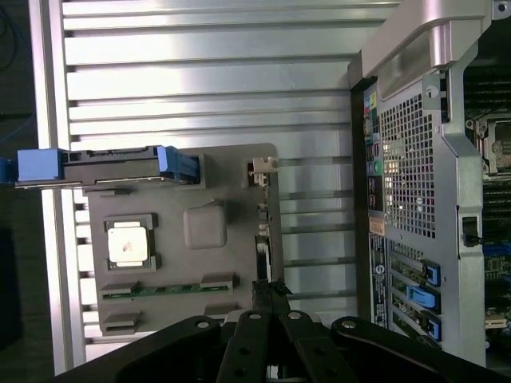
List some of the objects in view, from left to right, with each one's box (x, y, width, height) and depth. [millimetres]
gray foam tray: [88, 144, 195, 187]; 361 mm
green RAM module: [103, 283, 126, 16]; 346 mm

